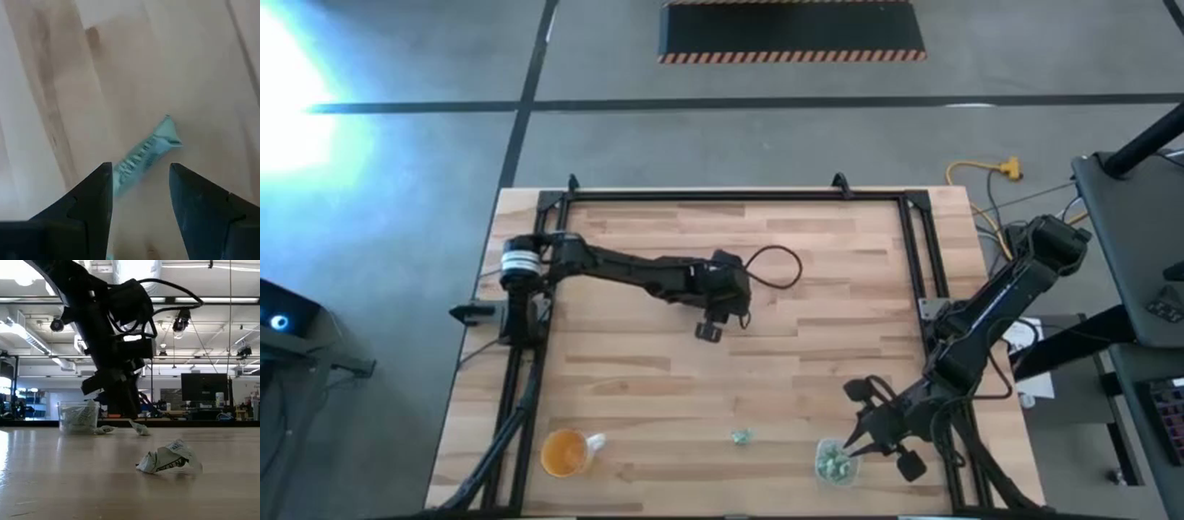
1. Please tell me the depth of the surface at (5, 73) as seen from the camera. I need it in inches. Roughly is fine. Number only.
7
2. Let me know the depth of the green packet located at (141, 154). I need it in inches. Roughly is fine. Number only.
5
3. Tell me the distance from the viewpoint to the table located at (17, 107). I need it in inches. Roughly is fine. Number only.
7
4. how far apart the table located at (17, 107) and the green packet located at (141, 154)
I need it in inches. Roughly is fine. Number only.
4
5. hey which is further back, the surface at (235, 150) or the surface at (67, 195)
surface at (235, 150)
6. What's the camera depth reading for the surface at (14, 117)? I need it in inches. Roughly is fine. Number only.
7
